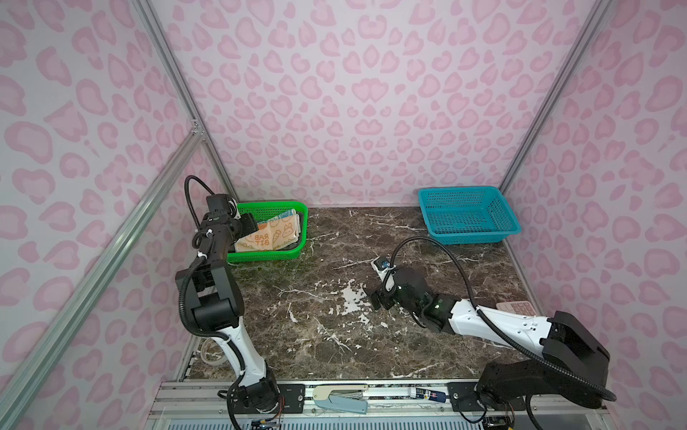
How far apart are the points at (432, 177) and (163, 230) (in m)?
1.005
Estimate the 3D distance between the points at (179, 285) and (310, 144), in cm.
69.9
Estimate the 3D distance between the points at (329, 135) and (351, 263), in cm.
49.3
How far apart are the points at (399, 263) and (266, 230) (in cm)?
53.6
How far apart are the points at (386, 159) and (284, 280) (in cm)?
62.1
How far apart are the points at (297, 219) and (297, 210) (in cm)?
7.2
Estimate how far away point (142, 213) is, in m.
0.673
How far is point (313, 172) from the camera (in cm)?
112.7
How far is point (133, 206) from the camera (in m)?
0.687
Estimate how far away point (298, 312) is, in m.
0.915
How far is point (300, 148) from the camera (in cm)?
104.8
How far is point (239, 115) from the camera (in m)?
0.941
